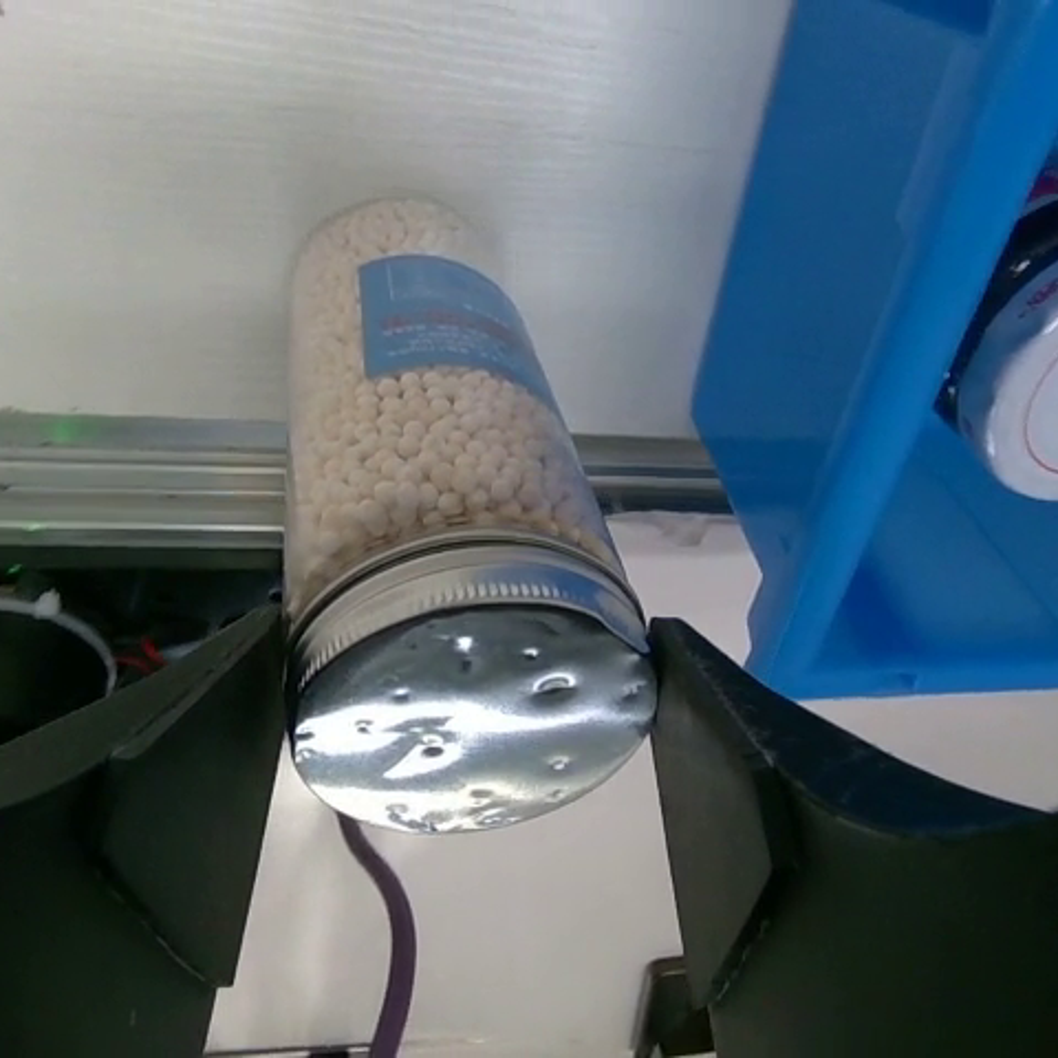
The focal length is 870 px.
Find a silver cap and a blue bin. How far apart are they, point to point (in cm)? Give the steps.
Silver cap: at (474, 682), depth ≈ 12.3 cm
Blue bin: at (884, 120), depth ≈ 16.8 cm
Offset across the image ≈ 12.9 cm
Depth offset = 16.8 - 12.3 = 4.5 cm
Total distance = sqrt(offset across the image^2 + depth offset^2) = sqrt(12.9^2 + 4.5^2) = 13.7 cm
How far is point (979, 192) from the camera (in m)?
0.13
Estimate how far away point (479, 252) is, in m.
0.22
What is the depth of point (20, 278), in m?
0.23
